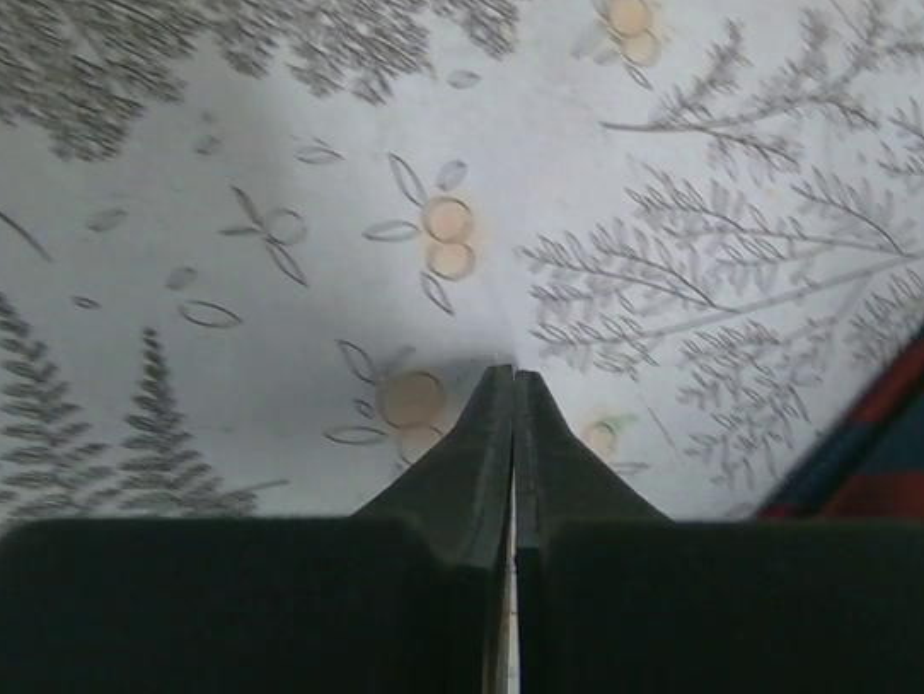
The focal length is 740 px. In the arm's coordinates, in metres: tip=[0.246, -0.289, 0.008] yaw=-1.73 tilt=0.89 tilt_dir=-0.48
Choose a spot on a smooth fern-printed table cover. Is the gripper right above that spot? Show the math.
Smooth fern-printed table cover: at (282, 144)
Going straight down, the gripper lands at: (509, 381)
Gap right in the picture ~ -0.045 m
Gap up in the picture ~ 0.046 m
Picture right, in the arm's axes = (cos(yaw), sin(yaw)) = (cos(-1.73), sin(-1.73)) = (-0.159, -0.987)
Picture up, in the arm's axes = (-sin(yaw), cos(yaw)) = (0.987, -0.159)
Move = gap right * picture right + gap up * picture up = -0.045 * (-0.159, -0.987) + 0.046 * (0.987, -0.159) = (0.053, 0.037) m
New position = tip + move = (0.246, -0.289) + (0.053, 0.037) = (0.299, -0.252) m
Length of the move = sqrt(0.053**2 + 0.037**2) = 0.065 m
Lined up (within 0.02 m)? 0.065 >= 0.02, so no
